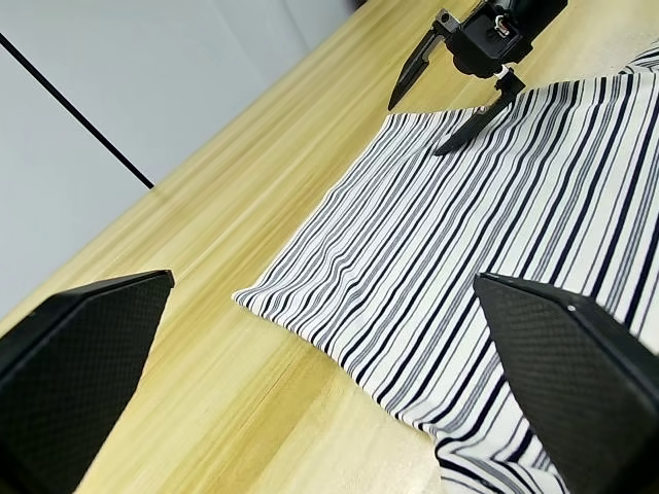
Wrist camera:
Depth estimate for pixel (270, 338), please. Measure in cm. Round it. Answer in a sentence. I'd estimate 27 centimeters.
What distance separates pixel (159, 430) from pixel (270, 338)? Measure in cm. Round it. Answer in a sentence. The distance is about 12 centimeters.
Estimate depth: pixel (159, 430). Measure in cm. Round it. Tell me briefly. Roughly 26 centimeters from the viewpoint.
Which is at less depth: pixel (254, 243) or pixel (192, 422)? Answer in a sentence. That's pixel (192, 422).
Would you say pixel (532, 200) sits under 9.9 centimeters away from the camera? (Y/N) N
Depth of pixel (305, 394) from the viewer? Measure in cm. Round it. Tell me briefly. Roughly 22 centimeters from the viewpoint.
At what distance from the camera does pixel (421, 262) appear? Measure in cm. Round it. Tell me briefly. 24 centimeters.
